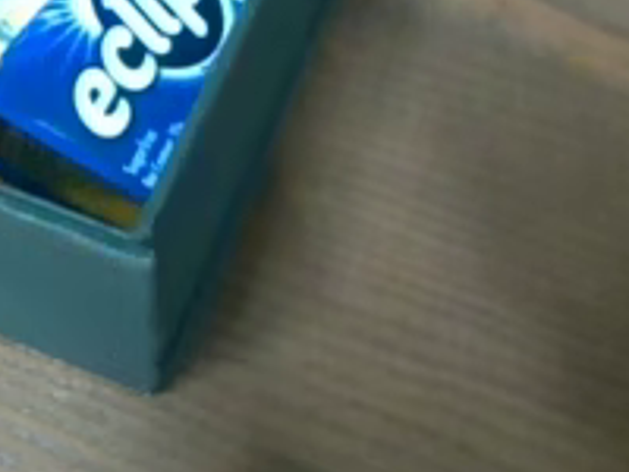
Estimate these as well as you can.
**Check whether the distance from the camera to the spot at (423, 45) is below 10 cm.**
no

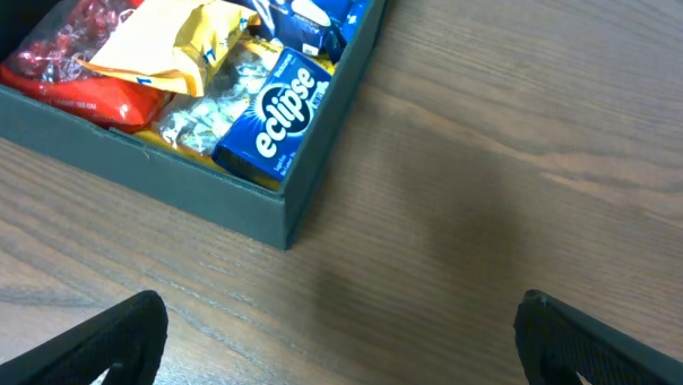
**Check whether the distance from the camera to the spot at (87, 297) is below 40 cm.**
yes

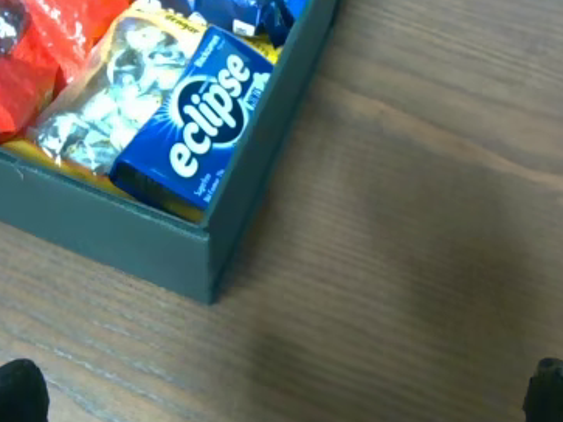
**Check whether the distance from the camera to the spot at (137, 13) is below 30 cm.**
yes

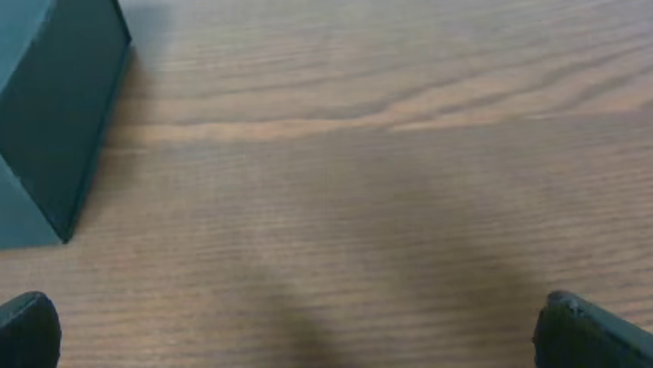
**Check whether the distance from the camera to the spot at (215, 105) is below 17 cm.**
no

